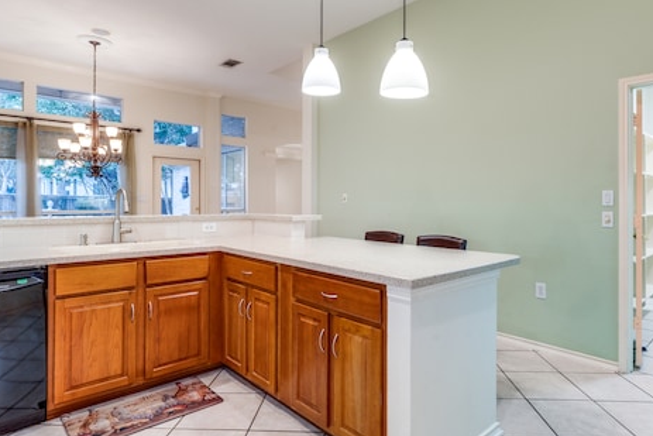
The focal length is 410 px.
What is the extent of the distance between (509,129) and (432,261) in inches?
73.7

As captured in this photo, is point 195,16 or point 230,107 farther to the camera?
point 230,107

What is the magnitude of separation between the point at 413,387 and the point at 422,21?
3.46 m

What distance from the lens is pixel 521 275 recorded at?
3246 millimetres

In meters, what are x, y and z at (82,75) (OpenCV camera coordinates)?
(-3.60, -2.12, 6.24)

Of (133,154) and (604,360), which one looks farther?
(133,154)

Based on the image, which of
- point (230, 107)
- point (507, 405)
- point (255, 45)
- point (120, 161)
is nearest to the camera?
point (507, 405)

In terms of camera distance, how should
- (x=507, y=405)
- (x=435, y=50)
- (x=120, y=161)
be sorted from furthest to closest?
(x=120, y=161)
(x=435, y=50)
(x=507, y=405)

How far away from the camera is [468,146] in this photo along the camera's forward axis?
11.5ft

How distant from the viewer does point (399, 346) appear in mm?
1600

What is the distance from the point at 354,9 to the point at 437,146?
1704 mm

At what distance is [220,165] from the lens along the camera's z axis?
25.1 feet

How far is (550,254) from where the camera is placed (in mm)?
3048

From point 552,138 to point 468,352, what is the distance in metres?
1.97

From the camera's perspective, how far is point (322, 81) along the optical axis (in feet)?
7.33

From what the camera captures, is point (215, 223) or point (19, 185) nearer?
point (215, 223)

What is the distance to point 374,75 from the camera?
4.38 metres

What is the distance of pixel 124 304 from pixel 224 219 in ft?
3.67

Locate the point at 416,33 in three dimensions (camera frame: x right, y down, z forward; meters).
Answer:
(0.88, -1.79, 3.92)

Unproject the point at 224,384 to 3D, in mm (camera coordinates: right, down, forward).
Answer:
(-637, 1051, 2666)

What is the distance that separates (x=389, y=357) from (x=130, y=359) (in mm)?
1634

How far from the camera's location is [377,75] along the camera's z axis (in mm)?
4342

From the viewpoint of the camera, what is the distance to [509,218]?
327cm
